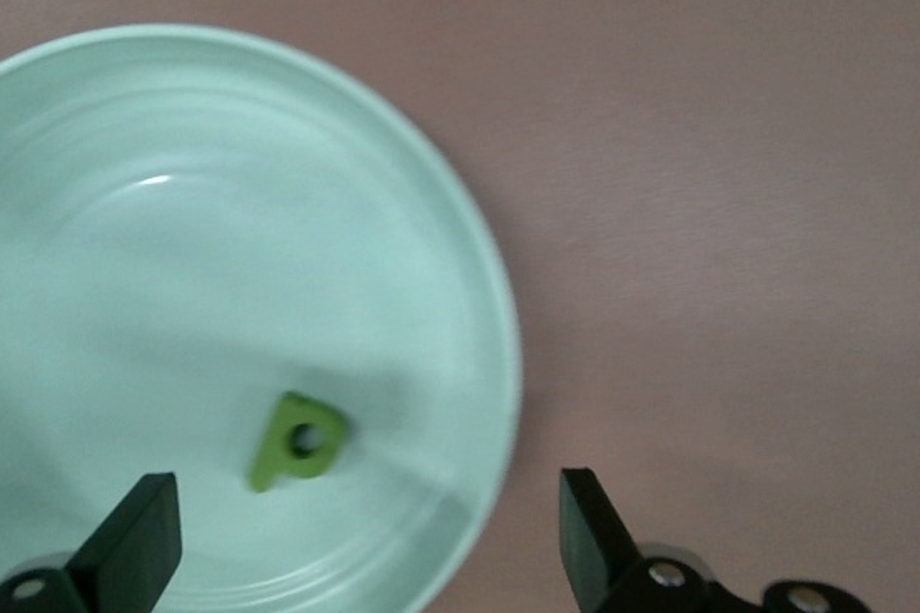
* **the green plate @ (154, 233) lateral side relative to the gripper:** left
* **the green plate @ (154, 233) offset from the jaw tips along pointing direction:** 4.6 cm
